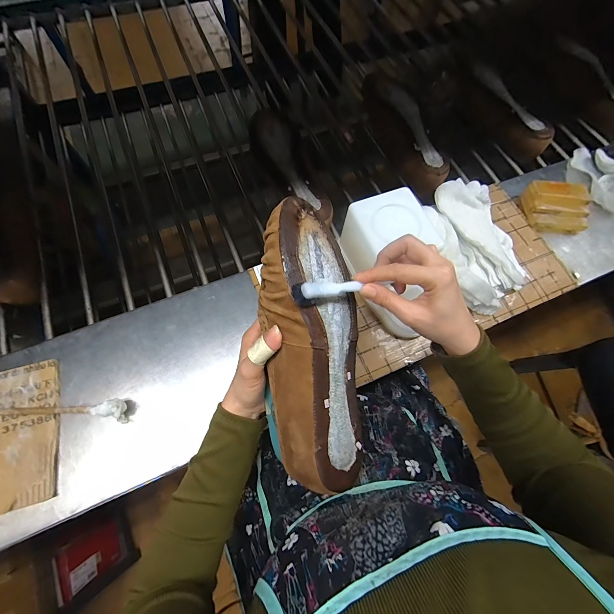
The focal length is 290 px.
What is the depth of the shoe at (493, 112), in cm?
63.8
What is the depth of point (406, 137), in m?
0.567
